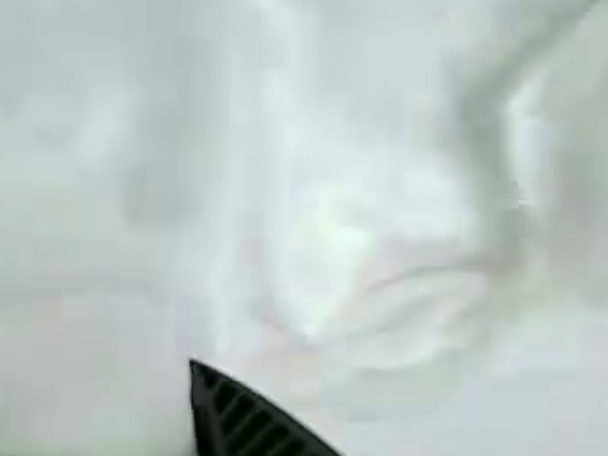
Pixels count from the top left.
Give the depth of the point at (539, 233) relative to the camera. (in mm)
That's 202 mm.
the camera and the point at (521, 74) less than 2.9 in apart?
No.
